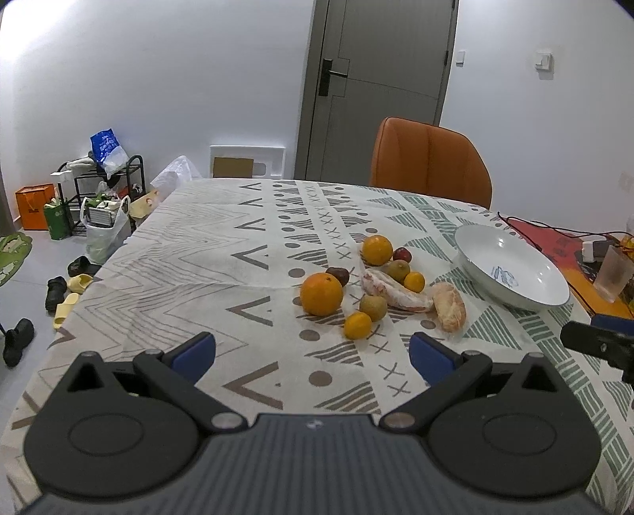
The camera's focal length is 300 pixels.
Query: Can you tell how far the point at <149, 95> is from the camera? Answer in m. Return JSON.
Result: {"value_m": 1.389}
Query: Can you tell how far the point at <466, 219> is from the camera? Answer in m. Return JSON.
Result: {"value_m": 0.563}
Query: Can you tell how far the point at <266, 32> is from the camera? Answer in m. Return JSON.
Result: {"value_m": 1.290}
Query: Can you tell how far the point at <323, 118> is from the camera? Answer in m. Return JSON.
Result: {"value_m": 1.632}
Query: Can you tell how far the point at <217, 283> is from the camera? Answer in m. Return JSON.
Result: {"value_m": 0.300}
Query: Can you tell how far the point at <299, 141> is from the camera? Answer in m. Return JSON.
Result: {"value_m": 1.696}
